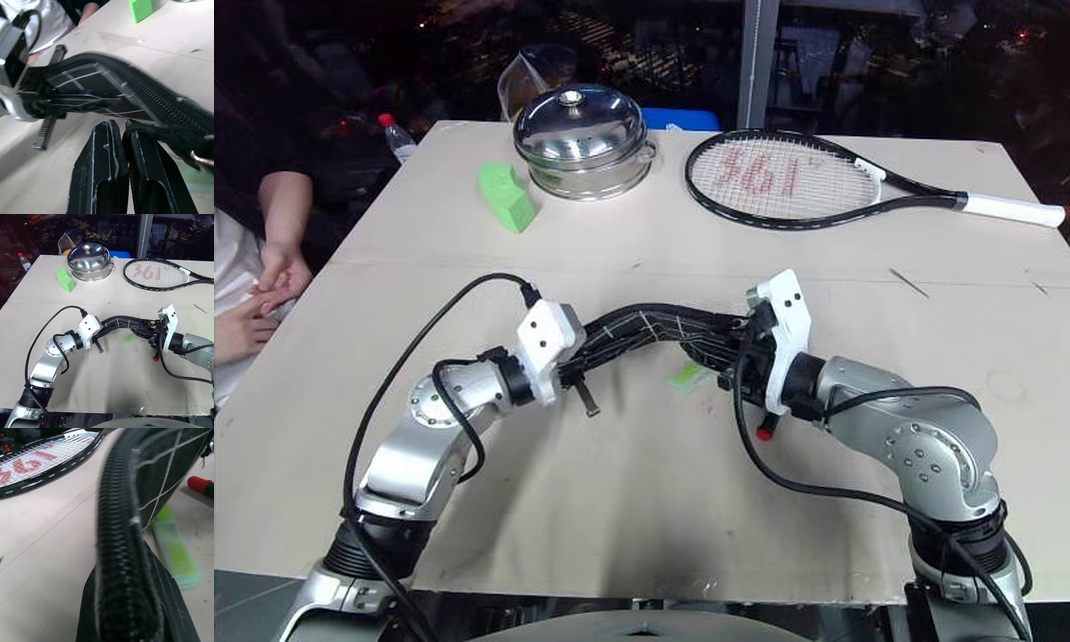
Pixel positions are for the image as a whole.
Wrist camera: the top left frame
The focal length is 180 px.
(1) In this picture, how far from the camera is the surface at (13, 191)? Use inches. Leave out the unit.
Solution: 9.4
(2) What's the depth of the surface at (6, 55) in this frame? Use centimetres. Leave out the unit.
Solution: 11.8
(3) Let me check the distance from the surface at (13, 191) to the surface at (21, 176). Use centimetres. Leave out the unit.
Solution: 2.1
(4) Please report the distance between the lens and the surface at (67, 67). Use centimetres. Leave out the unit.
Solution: 12.5
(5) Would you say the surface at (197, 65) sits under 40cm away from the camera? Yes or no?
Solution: yes
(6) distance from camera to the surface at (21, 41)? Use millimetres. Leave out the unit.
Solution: 131
